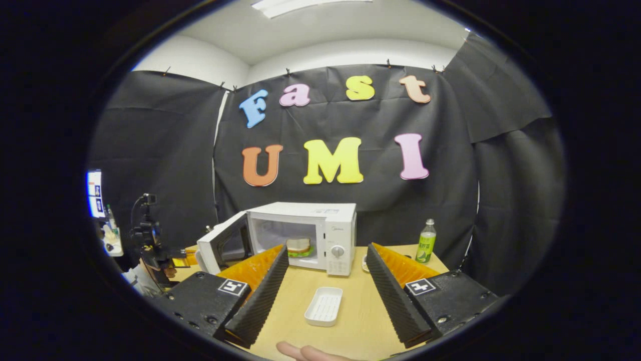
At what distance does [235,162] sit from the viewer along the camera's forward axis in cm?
99.4

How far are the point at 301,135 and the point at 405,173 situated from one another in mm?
659

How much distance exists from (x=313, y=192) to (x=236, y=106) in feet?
3.293

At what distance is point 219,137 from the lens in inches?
38.96

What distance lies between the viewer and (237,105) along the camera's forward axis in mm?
1016

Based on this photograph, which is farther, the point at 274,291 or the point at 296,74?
the point at 296,74

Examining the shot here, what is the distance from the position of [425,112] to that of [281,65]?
1.514 m

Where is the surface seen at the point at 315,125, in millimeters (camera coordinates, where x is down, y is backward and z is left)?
(-407, -927, 41)

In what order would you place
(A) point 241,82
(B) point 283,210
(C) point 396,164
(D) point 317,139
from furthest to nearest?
(A) point 241,82
(D) point 317,139
(C) point 396,164
(B) point 283,210

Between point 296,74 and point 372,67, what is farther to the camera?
point 296,74

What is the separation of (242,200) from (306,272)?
0.706 meters

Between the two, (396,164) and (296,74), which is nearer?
(396,164)

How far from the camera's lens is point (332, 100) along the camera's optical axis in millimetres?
907

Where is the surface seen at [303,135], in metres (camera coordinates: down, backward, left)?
(-0.338, -0.943, 0.112)

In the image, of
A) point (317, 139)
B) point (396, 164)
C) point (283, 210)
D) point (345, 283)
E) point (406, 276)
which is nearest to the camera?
point (406, 276)

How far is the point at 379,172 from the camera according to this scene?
2.641 ft

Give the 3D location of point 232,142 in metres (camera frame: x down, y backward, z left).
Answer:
(-0.337, -0.989, 0.646)

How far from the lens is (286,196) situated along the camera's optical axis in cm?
93.9

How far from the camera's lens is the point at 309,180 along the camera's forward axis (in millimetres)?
924

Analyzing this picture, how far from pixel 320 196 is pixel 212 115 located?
3.661 feet

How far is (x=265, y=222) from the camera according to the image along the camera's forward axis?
0.731 meters

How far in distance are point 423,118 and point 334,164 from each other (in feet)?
2.050

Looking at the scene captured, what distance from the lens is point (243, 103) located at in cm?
102.0
